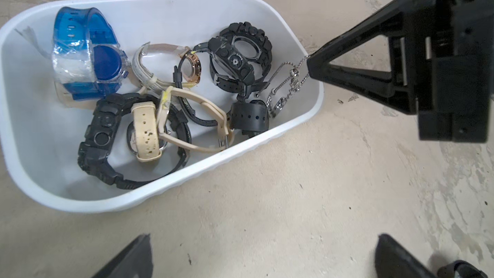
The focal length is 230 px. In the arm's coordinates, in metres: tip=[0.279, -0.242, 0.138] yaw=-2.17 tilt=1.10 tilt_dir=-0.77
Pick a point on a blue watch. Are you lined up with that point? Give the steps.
Blue watch: at (89, 60)
Going straight down, the gripper lands at: (218, 263)
Gap right in the image ≈ -0.110 m
Gap up in the image ≈ 0.103 m
Image right, in the arm's axes = (cos(yaw), sin(yaw)) = (cos(-2.17), sin(-2.17)) = (-0.564, -0.826)
Image up, in the arm's axes = (-sin(yaw), cos(yaw)) = (0.826, -0.564)
Move = gap right · image right + gap up · image up = -0.110 · (-0.564, -0.826) + 0.103 · (0.826, -0.564) = (0.147, 0.033) m
Target = tip + move = (0.279, -0.242) + (0.147, 0.033) = (0.426, -0.209) m
Length of the move = √(0.147² + 0.033²) = 0.151 m
Lined up (within 0.02 m)? 0.151 ≥ 0.02, so no
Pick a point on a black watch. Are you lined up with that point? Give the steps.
Black watch: at (112, 107)
Going straight down, the gripper lands at: (218, 263)
Gap right in the image ≈ -0.094 m
Gap up in the image ≈ 0.086 m
Image right, in the arm's axes = (cos(yaw), sin(yaw)) = (cos(-2.17), sin(-2.17)) = (-0.564, -0.826)
Image up, in the arm's axes = (-sin(yaw), cos(yaw)) = (0.826, -0.564)
Move = gap right · image right + gap up · image up = -0.094 · (-0.564, -0.826) + 0.086 · (0.826, -0.564) = (0.124, 0.029) m
Target = tip + move = (0.279, -0.242) + (0.124, 0.029) = (0.403, -0.213) m
Length of the move = √(0.124² + 0.029²) = 0.127 m
Lined up (within 0.02 m)? 0.127 ≥ 0.02, so no
